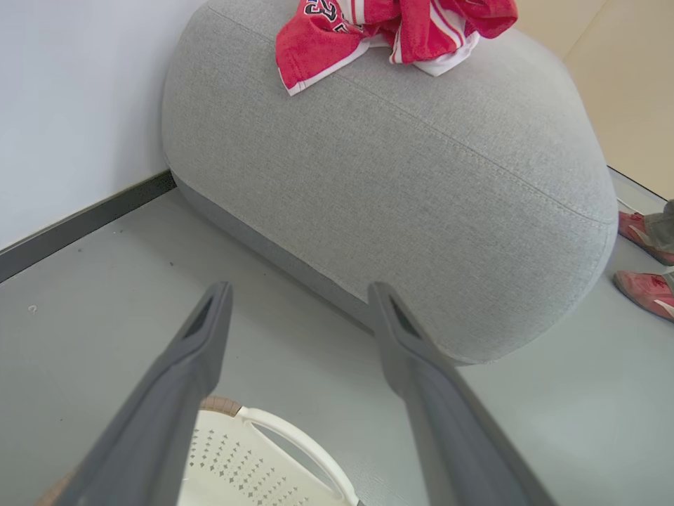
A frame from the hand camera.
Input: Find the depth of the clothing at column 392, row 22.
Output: That's 32.9 centimetres.
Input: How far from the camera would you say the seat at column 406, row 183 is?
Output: The depth is 34.1 centimetres.
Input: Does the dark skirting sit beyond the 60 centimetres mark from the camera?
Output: no
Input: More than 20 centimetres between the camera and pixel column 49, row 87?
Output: yes
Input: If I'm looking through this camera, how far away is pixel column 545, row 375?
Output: About 64.5 centimetres.
